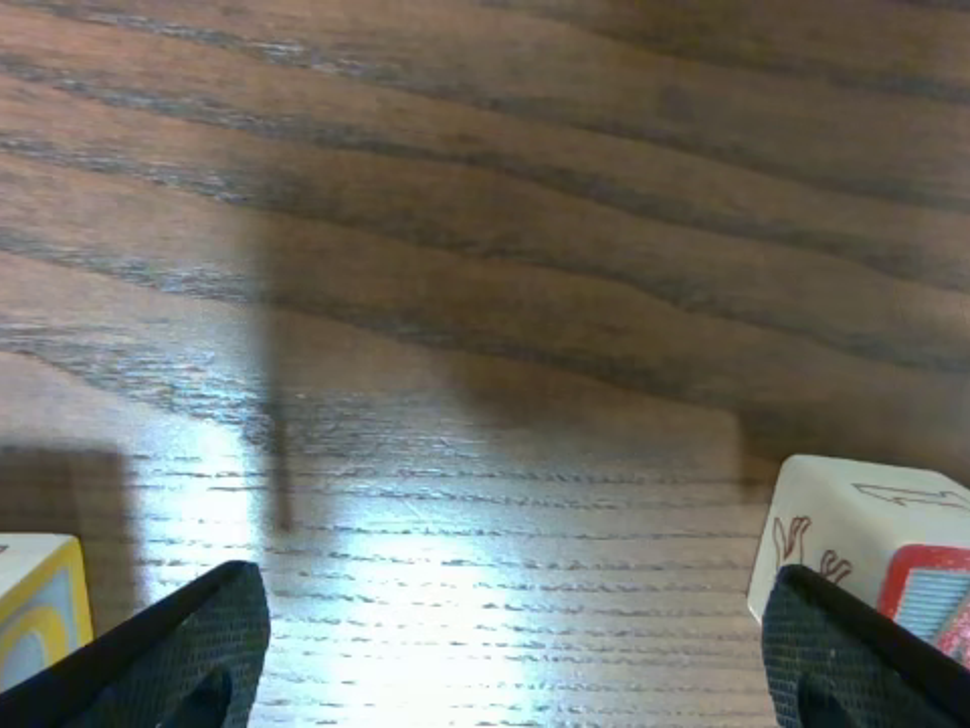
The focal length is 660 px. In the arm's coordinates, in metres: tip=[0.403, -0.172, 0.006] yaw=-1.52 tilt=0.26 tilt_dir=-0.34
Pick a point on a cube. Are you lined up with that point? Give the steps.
Cube: at (902, 536)
Spot straight below the gripper: (495, 547)
Gap right in the picture ≈ 0.050 m
Gap up in the picture ≈ 0.015 m
Picture right, in the arm's axes = (cos(yaw), sin(yaw)) = (cos(-1.52), sin(-1.52)) = (0.051, -0.999)
Picture up, in the arm's axes = (-sin(yaw), cos(yaw)) = (0.999, 0.051)
Move = gap right * picture right + gap up * picture up = 0.050 * (0.051, -0.999) + 0.015 * (0.999, 0.051) = (0.018, -0.049) m
New position = tip + move = (0.403, -0.172) + (0.018, -0.049) = (0.421, -0.221) m
Distance to move = sqrt(0.018^2 + (-0.049)^2) = 0.052 m
Lined up (within 0.02 m)? 0.052 >= 0.02, so no
